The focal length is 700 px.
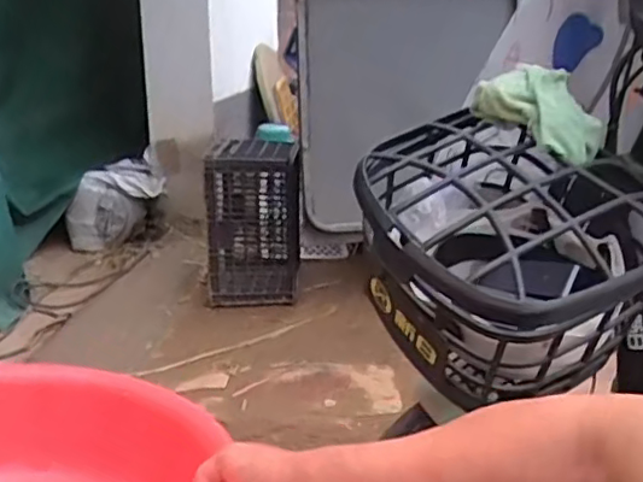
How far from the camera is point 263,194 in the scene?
2277mm

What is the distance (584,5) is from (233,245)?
5.059 feet

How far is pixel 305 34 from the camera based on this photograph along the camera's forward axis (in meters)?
1.919

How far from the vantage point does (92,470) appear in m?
0.725

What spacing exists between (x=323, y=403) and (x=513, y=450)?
4.110ft

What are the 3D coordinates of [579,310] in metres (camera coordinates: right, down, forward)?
(0.242, 0.065, 0.646)

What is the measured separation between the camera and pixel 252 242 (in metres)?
2.369

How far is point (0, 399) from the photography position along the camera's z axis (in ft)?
2.304

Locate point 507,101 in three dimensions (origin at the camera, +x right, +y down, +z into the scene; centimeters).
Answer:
(20.7, -15.5, 77.0)

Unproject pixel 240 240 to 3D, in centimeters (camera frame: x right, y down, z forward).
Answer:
(-26.9, -0.2, 235.6)

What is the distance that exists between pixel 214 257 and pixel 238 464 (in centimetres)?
184.9

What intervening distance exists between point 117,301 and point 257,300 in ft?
1.470

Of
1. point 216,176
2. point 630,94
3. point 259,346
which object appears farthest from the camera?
point 216,176

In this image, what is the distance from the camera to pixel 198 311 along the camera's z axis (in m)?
2.292

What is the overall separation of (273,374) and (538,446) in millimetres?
1438

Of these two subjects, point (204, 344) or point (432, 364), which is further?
point (204, 344)

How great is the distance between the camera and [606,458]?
421mm

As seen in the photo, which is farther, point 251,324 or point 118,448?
point 251,324

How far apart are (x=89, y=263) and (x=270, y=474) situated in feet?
7.570

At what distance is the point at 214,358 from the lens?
194.3cm

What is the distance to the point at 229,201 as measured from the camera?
230.6cm

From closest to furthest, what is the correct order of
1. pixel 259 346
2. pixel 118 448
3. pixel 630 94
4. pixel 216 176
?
pixel 118 448 → pixel 630 94 → pixel 259 346 → pixel 216 176

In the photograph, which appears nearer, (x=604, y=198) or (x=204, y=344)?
(x=604, y=198)
